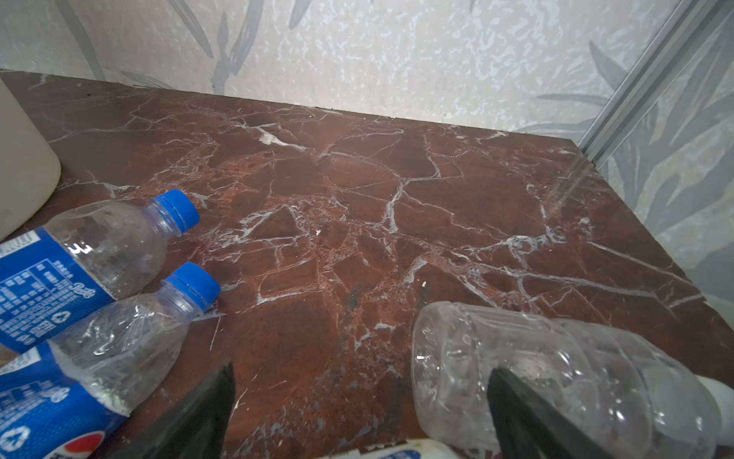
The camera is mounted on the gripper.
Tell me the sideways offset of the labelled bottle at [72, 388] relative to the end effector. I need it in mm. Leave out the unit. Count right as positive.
-120

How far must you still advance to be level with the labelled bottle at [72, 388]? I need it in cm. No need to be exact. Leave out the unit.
1

